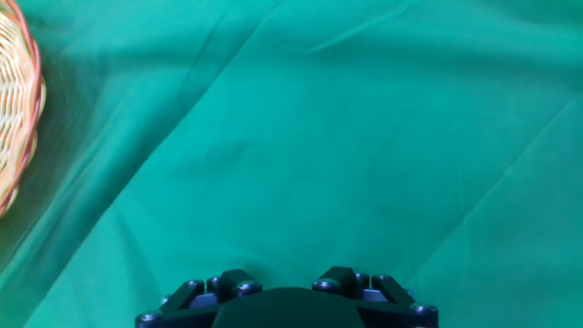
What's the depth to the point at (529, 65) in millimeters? 261
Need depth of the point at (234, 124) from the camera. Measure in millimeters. 269
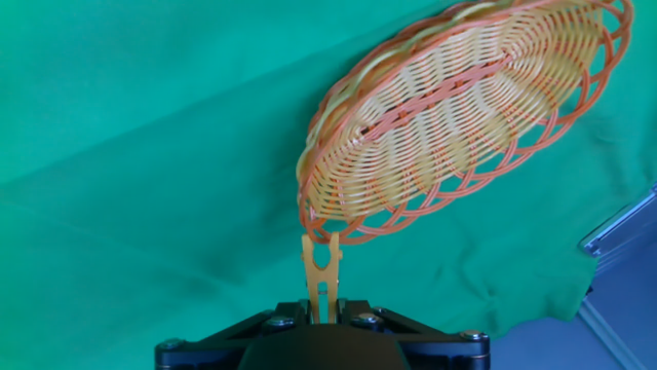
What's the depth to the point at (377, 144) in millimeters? 287
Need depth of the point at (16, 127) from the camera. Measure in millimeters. 190
